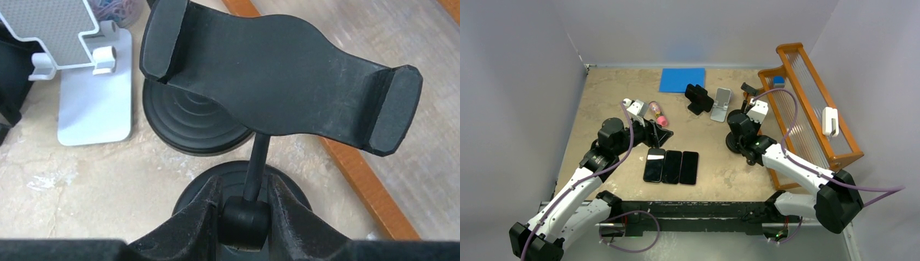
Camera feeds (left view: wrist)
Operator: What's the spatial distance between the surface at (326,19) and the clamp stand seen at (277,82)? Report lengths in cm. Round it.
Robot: 24 cm.
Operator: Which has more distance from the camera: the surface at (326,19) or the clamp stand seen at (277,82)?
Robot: The surface at (326,19).
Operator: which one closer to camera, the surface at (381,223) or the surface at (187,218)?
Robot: The surface at (187,218).
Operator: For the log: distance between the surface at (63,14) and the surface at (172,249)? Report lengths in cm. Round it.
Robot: 23 cm.
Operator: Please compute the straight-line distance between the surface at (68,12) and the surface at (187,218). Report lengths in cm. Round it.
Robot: 21 cm.
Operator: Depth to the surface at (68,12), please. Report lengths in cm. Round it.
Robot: 24 cm.
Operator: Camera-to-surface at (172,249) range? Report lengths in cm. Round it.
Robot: 7 cm.
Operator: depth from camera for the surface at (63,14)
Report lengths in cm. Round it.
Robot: 25 cm.
